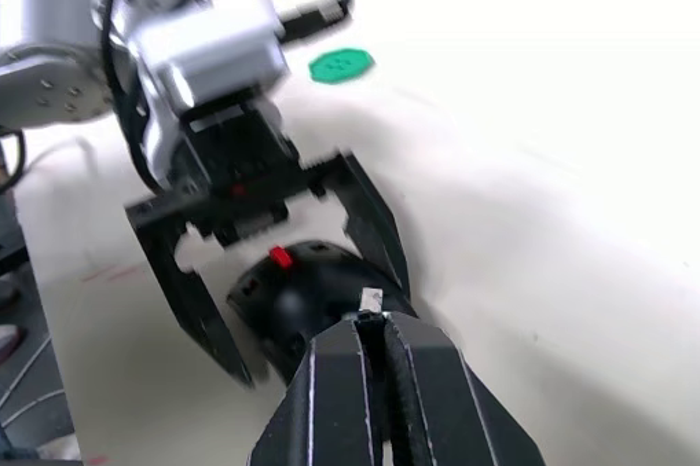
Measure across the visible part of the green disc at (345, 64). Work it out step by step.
Actual span ≈ 4.4 cm
Edge pixels: (311, 74), (370, 57)
Apparent span = √((370 − 311)² + (74 − 57)²) = 61 px
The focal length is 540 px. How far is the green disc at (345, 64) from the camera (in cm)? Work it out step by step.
Depth = focal length × actual span / apparent span = 540 × 4.4 / 61 = 39.0 cm
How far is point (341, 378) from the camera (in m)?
0.07
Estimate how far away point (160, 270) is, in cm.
21.5
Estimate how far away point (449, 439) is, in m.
0.06
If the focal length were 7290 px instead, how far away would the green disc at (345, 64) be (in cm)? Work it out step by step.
Depth = focal length × actual span / apparent span = 7290 × 4.4 / 61 = 525.8 cm
